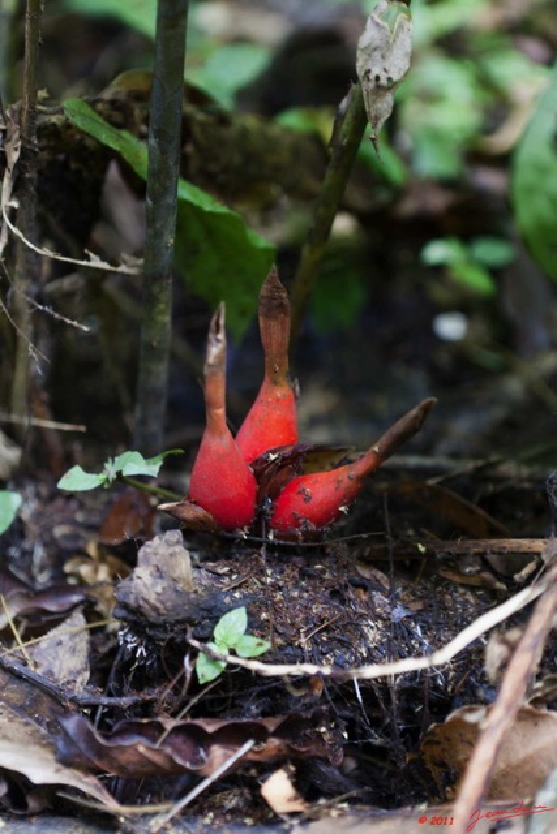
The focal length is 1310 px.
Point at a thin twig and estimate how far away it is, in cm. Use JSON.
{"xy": [391, 666], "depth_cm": 44.4}
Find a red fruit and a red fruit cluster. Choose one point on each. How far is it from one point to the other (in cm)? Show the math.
Red fruit: pixel (219, 446), depth: about 49.8 cm
Red fruit cluster: pixel (271, 446), depth: about 52.1 cm
Difference across the image: about 2.0 cm
Depth difference = 52.1 - 49.8 = 2.3 cm
Distance = sqrt(difference across the image^2 + depth difference^2) = sqrt(2.0^2 + 2.3^2) = 3.0 cm
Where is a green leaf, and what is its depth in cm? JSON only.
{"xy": [197, 230], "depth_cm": 60.3}
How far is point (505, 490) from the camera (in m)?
0.608
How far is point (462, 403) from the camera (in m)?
0.812
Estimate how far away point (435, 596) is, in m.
0.517
